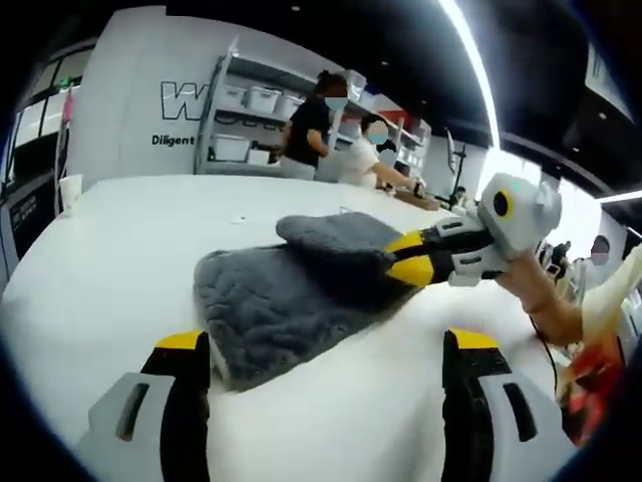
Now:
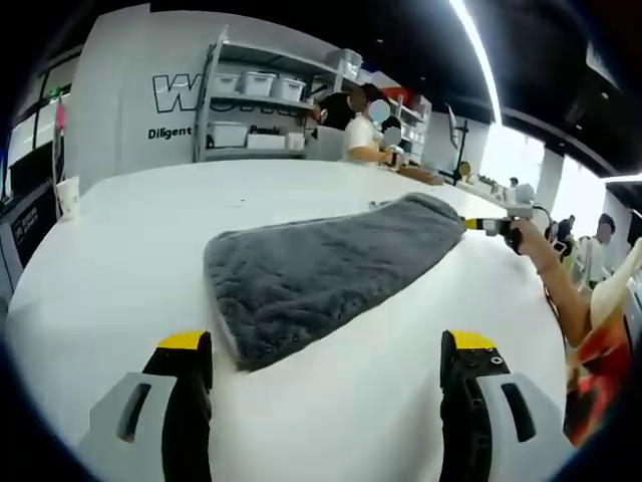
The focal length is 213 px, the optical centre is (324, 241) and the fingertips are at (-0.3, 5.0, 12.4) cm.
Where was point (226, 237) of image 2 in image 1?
[217, 256]
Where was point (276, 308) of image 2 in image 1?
[263, 332]
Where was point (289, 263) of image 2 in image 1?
[277, 287]
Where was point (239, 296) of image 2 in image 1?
[228, 319]
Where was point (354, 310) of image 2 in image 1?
[341, 335]
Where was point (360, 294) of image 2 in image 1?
[346, 320]
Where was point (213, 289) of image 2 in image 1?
[203, 310]
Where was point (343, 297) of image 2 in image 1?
[329, 322]
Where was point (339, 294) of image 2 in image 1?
[326, 319]
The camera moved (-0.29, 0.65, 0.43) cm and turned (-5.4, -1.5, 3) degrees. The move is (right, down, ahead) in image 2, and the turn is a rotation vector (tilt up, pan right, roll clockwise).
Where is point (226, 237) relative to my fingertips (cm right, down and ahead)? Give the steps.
In image 1: (217, 256)
Lens distortion: small
Corrected for the turn = (217, 256) rotated by (5.4, 1.5, -3) degrees = (225, 241)
Shift in y = 241 - 237 = 4 px, too small to triangulate
Estimated depth: about 23.2 cm
Right of the camera: about -11.6 cm
Down from the camera: about -0.5 cm
From the fingertips = (right, down, depth) - fingertips = (-11.6, -0.5, 23.2) - (-0.3, 5.0, 12.4) = (-11.3, -5.5, 10.8) cm
Between the fingers? no
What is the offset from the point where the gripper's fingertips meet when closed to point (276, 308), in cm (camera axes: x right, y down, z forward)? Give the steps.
In image 1: (263, 332)
Lens distortion: small
Corrected for the turn = (263, 332) rotated by (5.4, 1.5, -3) degrees = (275, 311)
Shift in y = 311 - 308 = 3 px, too small to triangulate
Estimated depth: about 15.4 cm
Right of the camera: about -3.7 cm
Down from the camera: about 5.2 cm
From the fingertips = (right, down, depth) - fingertips = (-3.7, 5.2, 15.4) - (-0.3, 5.0, 12.4) = (-3.4, 0.2, 3.0) cm
Between the fingers? no
